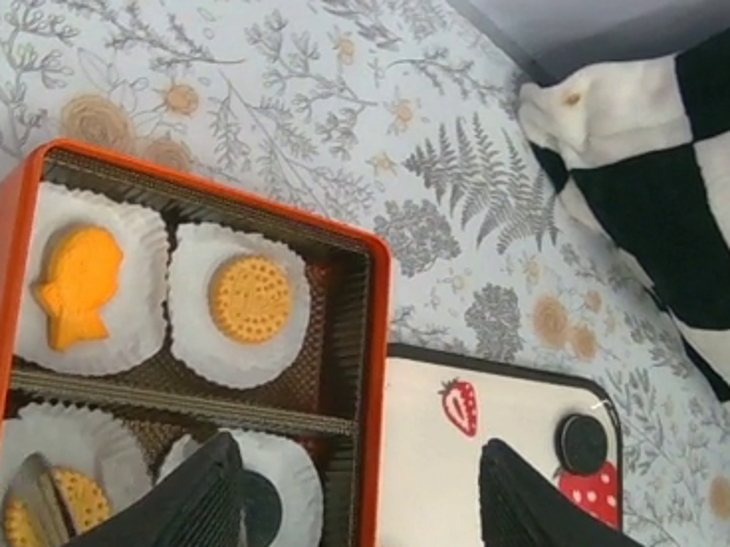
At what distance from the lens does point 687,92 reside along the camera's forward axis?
0.595m

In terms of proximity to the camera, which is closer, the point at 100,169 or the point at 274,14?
the point at 100,169

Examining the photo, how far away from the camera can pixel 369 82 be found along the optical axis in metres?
0.580

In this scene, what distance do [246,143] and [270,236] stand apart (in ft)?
0.220

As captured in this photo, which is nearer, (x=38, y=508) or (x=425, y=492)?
(x=38, y=508)

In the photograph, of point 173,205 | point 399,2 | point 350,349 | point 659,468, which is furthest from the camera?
point 659,468

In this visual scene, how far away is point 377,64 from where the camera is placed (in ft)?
1.926

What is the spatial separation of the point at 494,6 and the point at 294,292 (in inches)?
12.20

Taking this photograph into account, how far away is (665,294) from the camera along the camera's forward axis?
2.183 ft

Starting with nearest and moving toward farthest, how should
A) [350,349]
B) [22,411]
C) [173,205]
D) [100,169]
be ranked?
[22,411], [100,169], [173,205], [350,349]

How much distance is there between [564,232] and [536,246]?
0.037 metres

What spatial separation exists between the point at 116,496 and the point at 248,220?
0.506 feet

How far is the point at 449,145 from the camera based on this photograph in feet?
2.019

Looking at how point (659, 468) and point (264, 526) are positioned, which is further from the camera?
point (659, 468)

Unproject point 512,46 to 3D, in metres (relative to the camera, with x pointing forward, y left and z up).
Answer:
(0.682, -0.116, 0.177)

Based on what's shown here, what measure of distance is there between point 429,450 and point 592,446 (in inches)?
6.21

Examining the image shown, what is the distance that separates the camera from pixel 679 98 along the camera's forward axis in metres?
0.599

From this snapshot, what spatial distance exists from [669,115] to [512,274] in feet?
0.507

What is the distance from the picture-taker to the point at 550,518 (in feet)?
0.336

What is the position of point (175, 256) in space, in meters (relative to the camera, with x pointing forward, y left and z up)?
(0.443, 0.097, 0.008)

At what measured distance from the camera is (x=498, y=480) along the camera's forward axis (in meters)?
0.123

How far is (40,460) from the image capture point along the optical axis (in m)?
0.380

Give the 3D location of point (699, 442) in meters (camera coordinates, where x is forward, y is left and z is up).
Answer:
(0.740, -0.296, -0.150)
